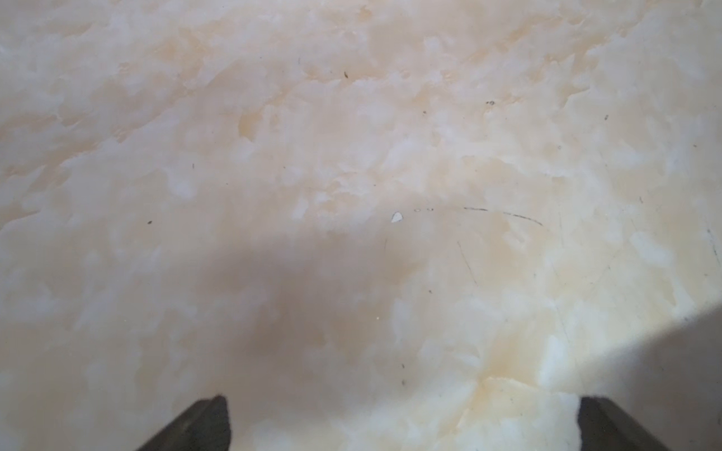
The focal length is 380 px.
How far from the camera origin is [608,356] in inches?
7.46

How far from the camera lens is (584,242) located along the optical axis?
20.8 centimetres

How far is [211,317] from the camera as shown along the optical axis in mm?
209

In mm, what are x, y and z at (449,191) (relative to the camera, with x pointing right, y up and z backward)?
(54, 19, -222)

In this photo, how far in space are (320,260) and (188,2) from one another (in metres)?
0.207

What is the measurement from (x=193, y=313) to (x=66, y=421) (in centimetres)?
6.9

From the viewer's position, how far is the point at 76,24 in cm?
27.6

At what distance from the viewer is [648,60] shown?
0.244 m

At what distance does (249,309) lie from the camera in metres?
0.209

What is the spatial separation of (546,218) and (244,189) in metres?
0.180

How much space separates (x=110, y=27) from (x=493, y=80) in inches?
10.54

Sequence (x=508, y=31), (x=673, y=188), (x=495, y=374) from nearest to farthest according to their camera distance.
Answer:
(x=495, y=374), (x=673, y=188), (x=508, y=31)

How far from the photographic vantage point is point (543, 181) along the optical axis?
0.221 m

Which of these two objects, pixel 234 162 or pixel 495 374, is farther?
pixel 234 162

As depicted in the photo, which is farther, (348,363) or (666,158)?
(666,158)

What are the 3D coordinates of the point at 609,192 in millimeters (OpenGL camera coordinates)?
(152, 19, -216)

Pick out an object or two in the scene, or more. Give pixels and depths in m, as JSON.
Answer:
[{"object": "bare marble-look tabletop", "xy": [381, 105], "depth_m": 0.243}]

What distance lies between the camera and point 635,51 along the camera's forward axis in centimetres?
24.6
